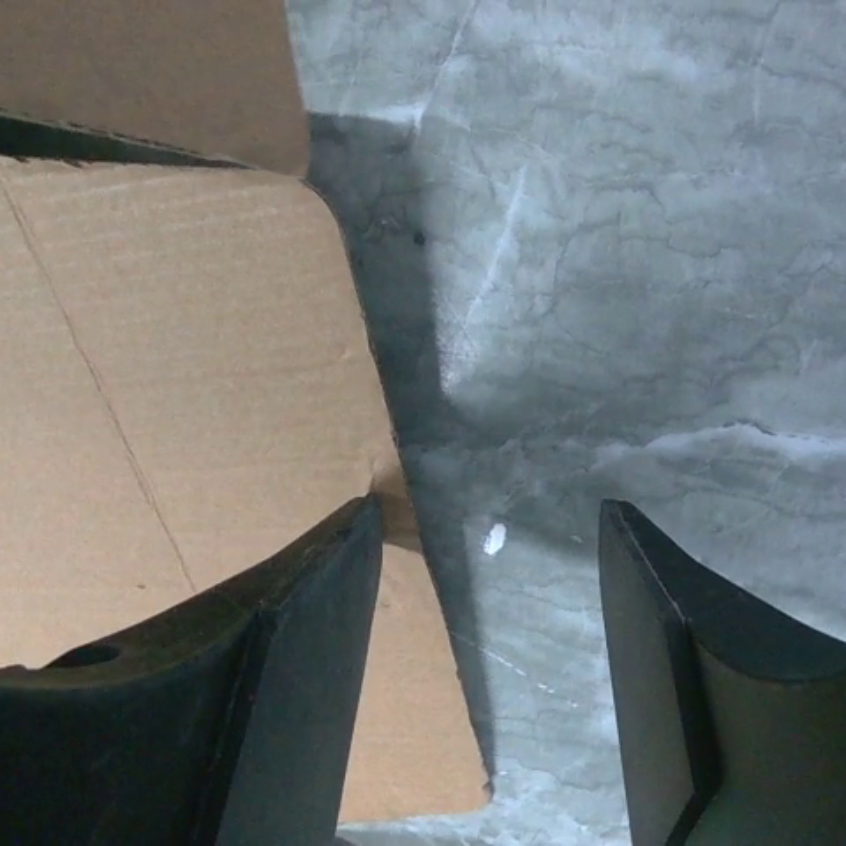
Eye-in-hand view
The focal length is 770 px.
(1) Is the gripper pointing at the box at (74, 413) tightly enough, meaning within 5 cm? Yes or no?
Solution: No.
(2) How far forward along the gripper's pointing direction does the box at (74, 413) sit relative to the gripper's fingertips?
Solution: 0.022 m.
